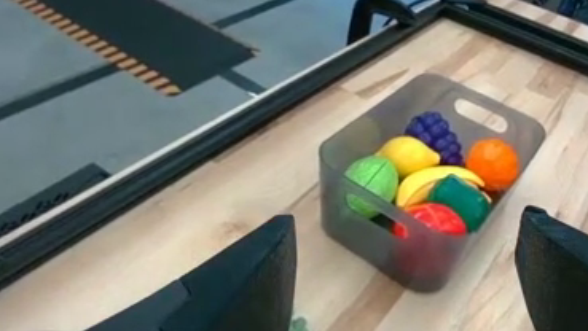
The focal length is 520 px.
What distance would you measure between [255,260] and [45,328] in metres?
0.350

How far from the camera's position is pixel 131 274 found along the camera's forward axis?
16.31 inches

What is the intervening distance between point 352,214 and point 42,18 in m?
2.477

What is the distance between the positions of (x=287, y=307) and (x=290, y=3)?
2.839 m

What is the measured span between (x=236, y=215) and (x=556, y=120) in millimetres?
422

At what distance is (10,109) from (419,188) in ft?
6.140

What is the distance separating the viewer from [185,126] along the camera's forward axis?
6.335ft

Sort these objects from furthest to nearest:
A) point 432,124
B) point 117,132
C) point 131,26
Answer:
point 131,26, point 117,132, point 432,124

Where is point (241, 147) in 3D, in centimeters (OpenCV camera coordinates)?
(-5.1, -1.9, 53.5)

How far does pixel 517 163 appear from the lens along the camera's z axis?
0.473 m

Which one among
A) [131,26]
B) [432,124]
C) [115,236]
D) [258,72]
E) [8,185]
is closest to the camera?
[115,236]

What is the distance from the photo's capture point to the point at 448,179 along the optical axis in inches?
17.44

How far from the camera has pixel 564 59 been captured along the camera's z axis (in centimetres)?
72.4

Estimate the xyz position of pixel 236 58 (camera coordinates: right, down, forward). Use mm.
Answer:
(-247, -479, 2323)

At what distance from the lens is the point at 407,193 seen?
0.454 metres

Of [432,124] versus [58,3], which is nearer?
[432,124]

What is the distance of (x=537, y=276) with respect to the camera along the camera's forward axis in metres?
0.090

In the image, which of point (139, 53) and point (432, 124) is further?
point (139, 53)

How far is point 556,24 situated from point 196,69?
1.657 m

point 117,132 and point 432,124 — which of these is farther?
point 117,132

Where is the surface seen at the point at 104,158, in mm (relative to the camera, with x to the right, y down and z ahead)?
(-613, -26, 1774)

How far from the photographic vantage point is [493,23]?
78.8cm

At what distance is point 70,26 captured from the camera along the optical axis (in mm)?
2424
